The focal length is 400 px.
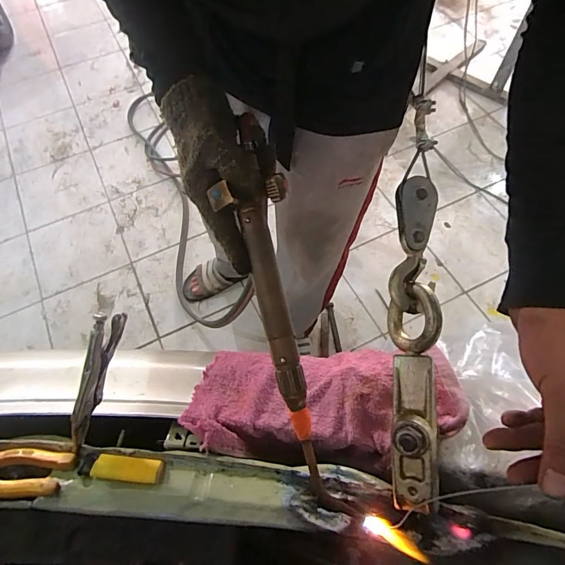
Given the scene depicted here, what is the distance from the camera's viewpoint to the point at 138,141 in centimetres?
171.0

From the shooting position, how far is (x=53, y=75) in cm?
208.6

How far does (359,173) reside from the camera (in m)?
0.550

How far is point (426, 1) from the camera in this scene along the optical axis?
0.411 m

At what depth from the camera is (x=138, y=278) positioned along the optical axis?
4.502 ft

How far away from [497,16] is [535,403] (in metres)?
2.432

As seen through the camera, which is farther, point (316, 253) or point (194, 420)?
point (316, 253)

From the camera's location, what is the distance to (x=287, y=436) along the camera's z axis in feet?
1.467

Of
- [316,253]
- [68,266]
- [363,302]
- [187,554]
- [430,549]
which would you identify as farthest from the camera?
[68,266]

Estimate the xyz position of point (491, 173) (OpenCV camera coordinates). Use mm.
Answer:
(815, -424, 1543)

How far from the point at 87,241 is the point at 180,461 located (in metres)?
1.275

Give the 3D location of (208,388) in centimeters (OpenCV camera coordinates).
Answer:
(-9.1, 13.0, 48.7)

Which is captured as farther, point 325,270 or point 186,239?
point 186,239

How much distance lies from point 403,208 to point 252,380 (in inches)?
10.63

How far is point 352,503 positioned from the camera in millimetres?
379

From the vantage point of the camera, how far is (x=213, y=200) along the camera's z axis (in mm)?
357

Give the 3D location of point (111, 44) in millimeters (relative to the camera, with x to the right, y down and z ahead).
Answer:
(-904, -1259, 2091)

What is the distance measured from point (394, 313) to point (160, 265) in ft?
3.668

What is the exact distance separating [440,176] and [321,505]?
1398 mm

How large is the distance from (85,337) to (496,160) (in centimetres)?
163.7

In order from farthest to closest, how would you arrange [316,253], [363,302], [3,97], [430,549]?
[3,97], [363,302], [316,253], [430,549]

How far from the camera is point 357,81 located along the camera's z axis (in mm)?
432

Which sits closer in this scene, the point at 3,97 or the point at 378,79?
the point at 378,79
